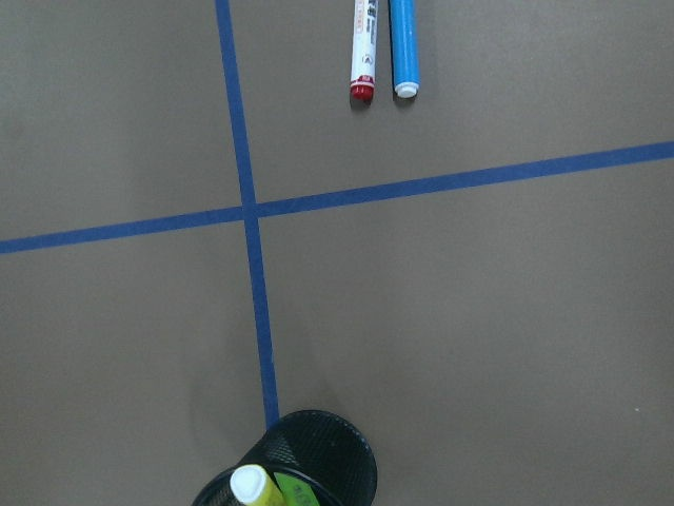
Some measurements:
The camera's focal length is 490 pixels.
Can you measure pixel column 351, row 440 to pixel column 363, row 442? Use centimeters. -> about 1.2 centimeters
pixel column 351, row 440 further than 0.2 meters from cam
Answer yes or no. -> yes
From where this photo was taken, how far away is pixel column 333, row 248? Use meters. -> about 0.296 meters
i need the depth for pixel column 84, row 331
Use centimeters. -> about 32.6 centimeters
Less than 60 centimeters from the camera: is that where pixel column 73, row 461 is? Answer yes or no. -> yes
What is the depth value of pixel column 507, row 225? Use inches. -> about 11.2 inches
